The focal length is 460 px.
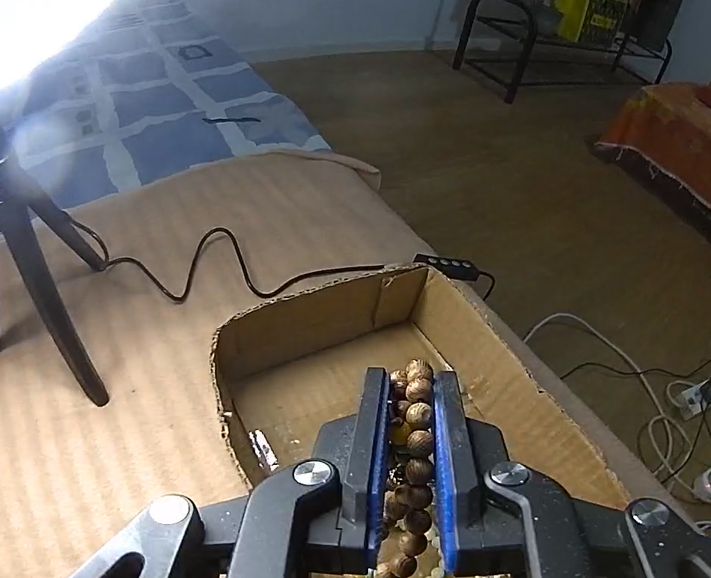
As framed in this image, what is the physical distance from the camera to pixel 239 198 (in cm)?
45.9

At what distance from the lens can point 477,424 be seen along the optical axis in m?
0.098

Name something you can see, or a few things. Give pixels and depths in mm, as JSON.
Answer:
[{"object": "tan ribbed bedcover", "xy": [31, 430], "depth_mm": 264}, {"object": "black tripod", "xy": [25, 257], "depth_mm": 236}]

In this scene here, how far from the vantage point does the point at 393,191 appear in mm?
1091

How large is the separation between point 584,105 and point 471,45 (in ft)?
2.038

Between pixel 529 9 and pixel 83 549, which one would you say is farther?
pixel 529 9

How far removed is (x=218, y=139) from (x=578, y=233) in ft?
2.976

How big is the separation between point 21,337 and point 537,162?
1361 mm

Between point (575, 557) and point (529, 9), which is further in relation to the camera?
point (529, 9)

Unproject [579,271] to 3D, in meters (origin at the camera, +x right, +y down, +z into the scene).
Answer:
(0.512, -0.037, 0.971)

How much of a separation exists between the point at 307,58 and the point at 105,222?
1.467m

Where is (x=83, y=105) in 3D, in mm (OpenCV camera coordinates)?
(-437, -278, 594)

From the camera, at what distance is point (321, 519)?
0.246 feet

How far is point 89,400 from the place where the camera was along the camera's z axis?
0.291 meters

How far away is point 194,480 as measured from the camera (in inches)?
10.50

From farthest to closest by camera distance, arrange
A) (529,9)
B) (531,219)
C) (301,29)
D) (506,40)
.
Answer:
(506,40), (301,29), (529,9), (531,219)

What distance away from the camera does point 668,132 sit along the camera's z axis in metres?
1.156

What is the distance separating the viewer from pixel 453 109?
57.78 inches
